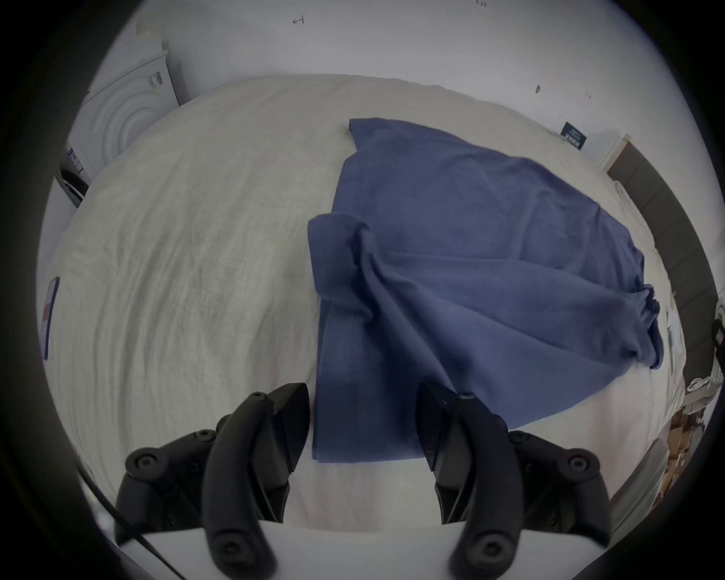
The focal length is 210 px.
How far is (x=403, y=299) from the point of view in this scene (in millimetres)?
152

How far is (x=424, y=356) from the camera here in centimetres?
13.3

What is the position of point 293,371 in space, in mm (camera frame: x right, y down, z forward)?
(-40, 47, 114)

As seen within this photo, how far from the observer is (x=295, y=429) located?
101mm

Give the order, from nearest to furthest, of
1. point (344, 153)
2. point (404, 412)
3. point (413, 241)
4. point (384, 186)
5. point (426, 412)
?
point (426, 412), point (404, 412), point (413, 241), point (384, 186), point (344, 153)

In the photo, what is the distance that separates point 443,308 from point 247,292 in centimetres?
13.9

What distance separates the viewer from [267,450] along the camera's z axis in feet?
0.227

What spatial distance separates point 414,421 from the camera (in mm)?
125

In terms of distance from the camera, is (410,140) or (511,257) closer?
(511,257)

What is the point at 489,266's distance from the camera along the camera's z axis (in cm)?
17.2

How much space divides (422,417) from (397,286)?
90mm

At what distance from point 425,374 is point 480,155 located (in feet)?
0.935

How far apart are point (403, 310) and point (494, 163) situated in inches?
9.93

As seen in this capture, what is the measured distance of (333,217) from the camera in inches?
6.63

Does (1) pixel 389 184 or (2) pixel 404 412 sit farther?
(1) pixel 389 184

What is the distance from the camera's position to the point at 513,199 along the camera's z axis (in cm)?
19.3

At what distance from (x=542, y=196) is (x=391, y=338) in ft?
0.908

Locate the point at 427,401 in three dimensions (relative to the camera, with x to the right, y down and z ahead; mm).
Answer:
(37, 63, 109)

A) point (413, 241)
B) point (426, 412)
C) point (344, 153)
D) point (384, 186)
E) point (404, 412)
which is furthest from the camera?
point (344, 153)

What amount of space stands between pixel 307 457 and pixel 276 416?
0.042 meters

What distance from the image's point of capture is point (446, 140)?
22.7cm

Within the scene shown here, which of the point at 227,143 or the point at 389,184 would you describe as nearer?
the point at 389,184

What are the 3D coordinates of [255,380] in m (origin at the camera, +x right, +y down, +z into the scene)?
(-0.064, 0.053, 0.110)
